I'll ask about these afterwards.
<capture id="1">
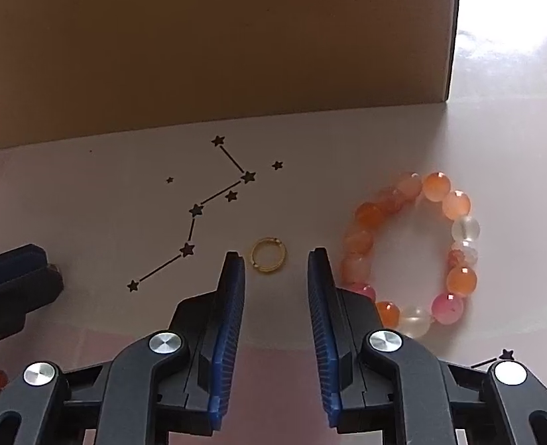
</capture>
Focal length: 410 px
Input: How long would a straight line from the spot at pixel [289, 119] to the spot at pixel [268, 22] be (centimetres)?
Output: The distance is about 5.0 cm.
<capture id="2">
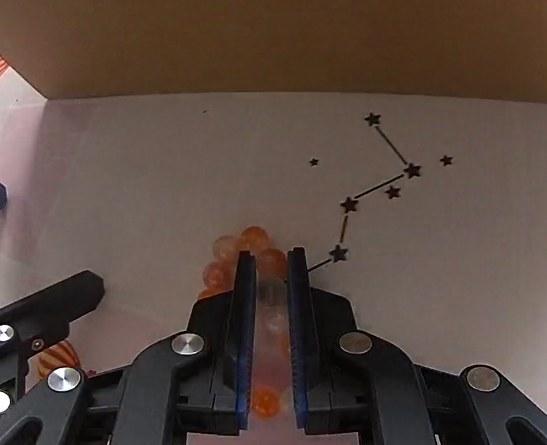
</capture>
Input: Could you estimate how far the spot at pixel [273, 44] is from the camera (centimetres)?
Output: It's roughly 12.8 cm from the lens.
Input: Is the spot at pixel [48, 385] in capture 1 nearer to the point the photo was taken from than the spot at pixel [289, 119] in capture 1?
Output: yes
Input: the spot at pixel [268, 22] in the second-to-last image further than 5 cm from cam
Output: yes
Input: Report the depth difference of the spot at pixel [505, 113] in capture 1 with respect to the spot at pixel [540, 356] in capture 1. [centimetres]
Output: Roughly 4.3 cm farther from the camera.
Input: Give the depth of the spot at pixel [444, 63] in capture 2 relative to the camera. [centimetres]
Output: Looks like 11.7 cm.
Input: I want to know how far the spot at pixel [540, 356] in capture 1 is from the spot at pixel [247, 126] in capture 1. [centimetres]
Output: approx 14.4 cm
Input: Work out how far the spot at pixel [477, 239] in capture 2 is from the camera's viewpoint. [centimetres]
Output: Maybe 11.4 cm.
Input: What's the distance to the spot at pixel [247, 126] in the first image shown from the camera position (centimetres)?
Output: Its depth is about 17.1 cm.
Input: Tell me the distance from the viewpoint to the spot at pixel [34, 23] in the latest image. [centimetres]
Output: Estimated at 13.9 cm.
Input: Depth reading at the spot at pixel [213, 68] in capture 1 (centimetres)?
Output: Depth: 14.7 cm.
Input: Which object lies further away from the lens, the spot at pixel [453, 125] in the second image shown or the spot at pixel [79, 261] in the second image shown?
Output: My answer is the spot at pixel [79, 261] in the second image shown.
